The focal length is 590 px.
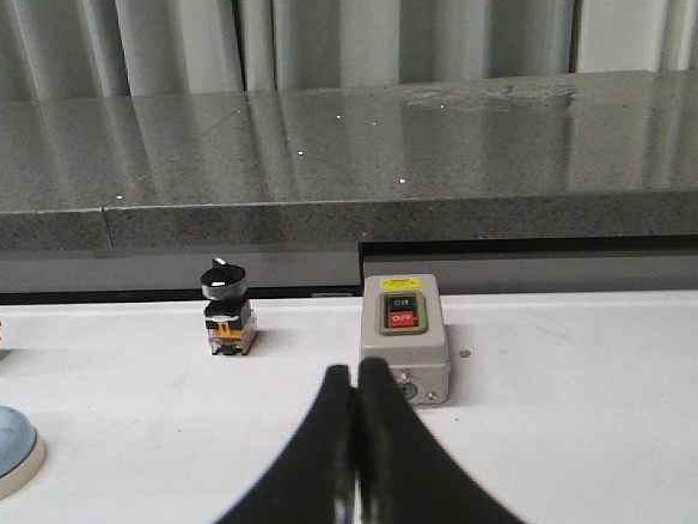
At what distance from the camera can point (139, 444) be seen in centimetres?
38.2

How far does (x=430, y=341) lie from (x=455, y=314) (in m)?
0.129

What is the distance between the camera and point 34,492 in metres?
0.351

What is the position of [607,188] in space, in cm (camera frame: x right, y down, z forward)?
(21.0, -6.0, 47.9)

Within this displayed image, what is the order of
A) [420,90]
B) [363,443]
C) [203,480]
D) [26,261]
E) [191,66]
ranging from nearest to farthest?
[363,443]
[203,480]
[26,261]
[420,90]
[191,66]

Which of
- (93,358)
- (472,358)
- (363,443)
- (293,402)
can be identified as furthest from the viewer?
(93,358)

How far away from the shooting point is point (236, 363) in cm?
45.7

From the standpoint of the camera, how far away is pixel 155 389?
0.433 m

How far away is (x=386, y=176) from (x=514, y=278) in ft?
0.488

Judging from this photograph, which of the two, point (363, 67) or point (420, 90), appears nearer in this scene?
point (420, 90)

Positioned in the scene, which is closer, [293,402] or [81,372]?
[293,402]

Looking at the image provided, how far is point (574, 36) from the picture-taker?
3.374 feet

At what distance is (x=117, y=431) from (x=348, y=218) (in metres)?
0.236

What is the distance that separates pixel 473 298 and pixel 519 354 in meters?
0.090

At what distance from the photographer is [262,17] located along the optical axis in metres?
1.019

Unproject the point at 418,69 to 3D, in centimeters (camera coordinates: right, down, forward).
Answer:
(13.1, -35.9, 109.5)

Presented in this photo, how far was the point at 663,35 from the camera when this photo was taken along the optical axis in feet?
3.227

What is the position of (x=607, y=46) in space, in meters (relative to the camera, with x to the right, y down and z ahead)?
(0.446, -0.372, 1.012)

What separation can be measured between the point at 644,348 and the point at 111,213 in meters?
0.443

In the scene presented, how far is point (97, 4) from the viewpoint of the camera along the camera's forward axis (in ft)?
3.428

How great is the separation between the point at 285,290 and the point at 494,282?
0.192 meters

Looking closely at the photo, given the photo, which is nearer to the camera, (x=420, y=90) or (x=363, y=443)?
(x=363, y=443)

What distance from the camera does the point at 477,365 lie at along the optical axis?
43.3 centimetres
